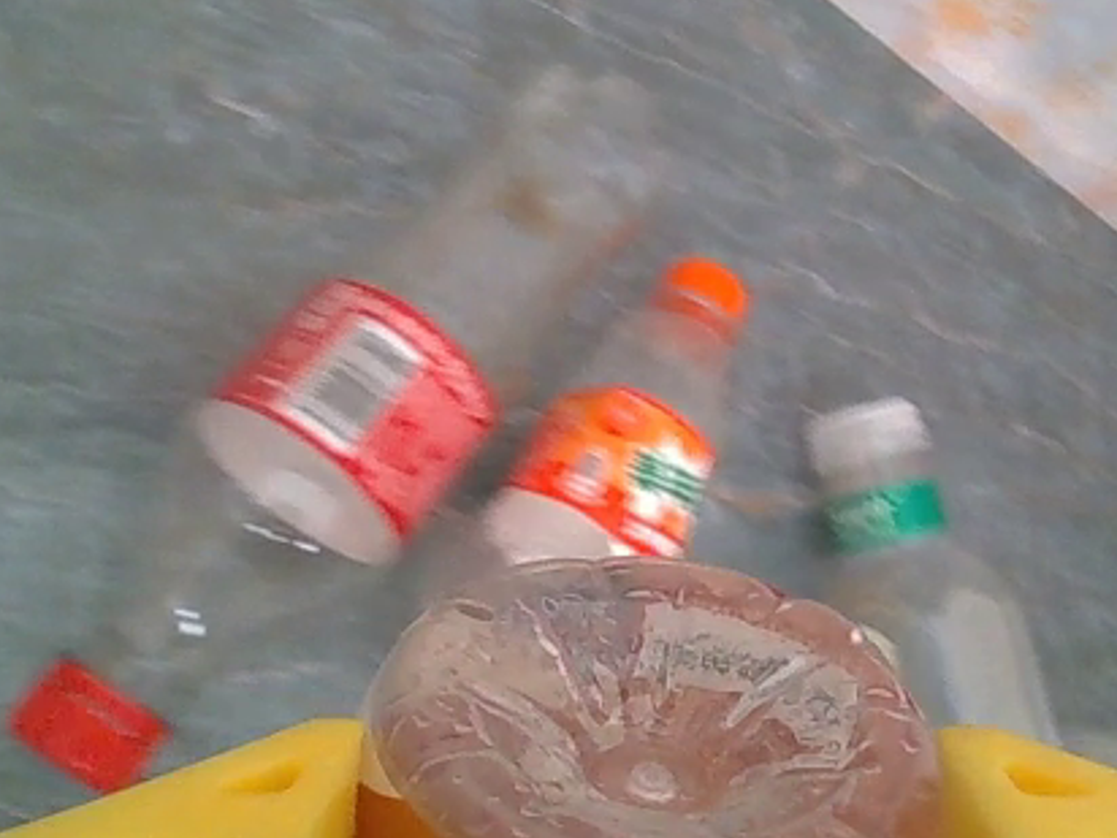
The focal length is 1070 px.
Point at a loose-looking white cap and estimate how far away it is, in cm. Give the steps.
Position in the image: (882, 429)
Edge pixels: (811, 449), (924, 417)
Apparent size = √((924 - 811)² + (449 - 417)²) = 117 px
Physical size ≈ 4.1 cm
Depth = focal length · physical size / apparent size = 1070 · 4.1 / 117 = 37.5 cm
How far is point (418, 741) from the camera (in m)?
0.086
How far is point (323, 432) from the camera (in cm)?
25.0
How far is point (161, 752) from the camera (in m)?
0.267
